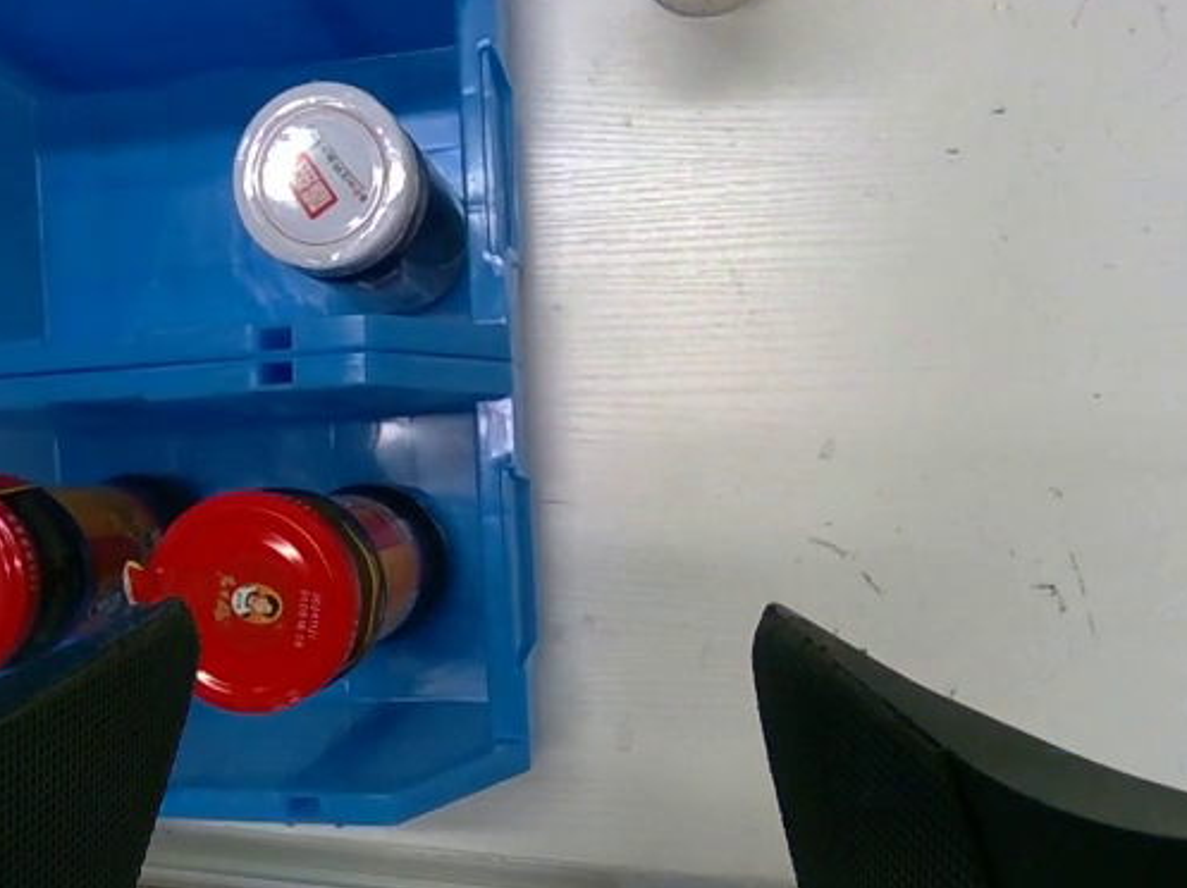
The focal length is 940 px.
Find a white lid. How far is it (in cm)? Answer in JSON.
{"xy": [328, 165], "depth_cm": 30.3}
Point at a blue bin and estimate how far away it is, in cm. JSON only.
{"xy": [29, 106], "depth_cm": 41.6}
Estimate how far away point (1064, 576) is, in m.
0.364
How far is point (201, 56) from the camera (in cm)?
39.0
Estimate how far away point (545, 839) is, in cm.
40.5
